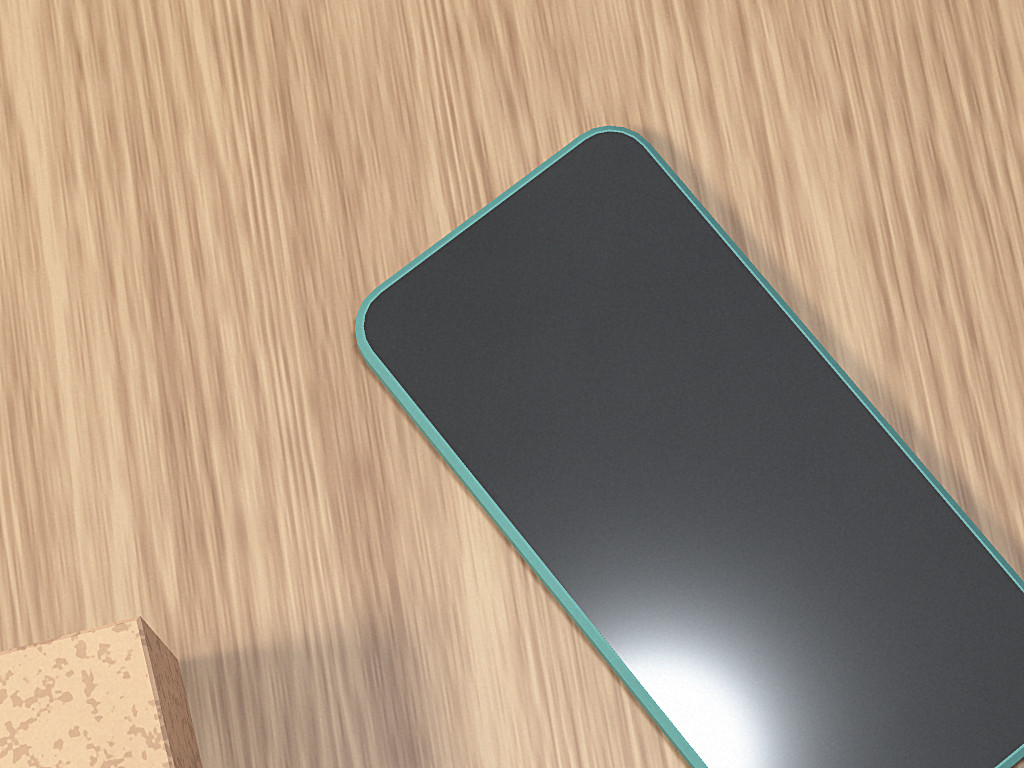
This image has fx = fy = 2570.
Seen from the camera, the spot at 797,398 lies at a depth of 54.2 centimeters.
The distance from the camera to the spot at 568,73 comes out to 57.0 centimeters.
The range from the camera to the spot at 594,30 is 57.2 centimeters.
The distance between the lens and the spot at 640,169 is 55.5 centimeters.
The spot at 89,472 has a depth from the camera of 54.7 centimeters.
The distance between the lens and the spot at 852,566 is 53.3 centimeters.
